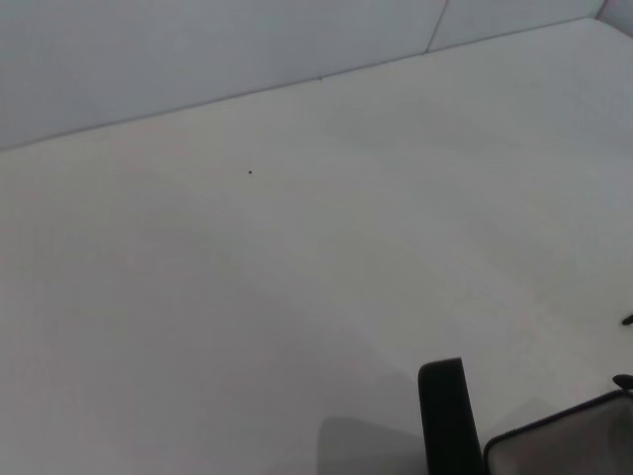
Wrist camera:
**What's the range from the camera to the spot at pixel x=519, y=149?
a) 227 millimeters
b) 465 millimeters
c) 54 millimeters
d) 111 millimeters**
b)

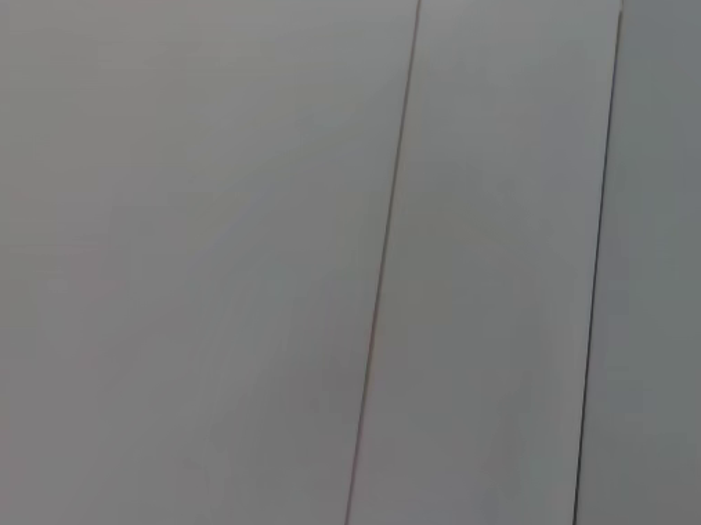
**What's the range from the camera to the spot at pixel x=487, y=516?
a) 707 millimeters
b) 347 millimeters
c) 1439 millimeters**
a)

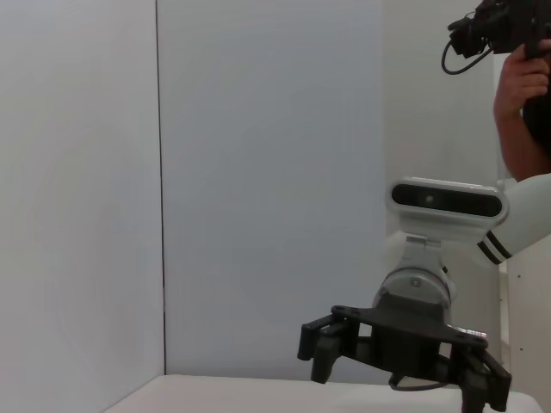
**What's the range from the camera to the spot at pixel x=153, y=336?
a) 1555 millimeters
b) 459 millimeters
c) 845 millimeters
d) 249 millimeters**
c)

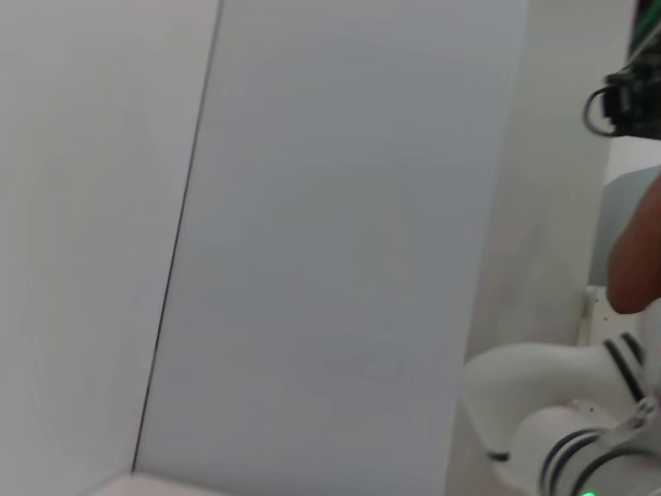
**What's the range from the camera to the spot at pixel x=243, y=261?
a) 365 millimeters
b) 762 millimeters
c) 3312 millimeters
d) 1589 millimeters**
b)

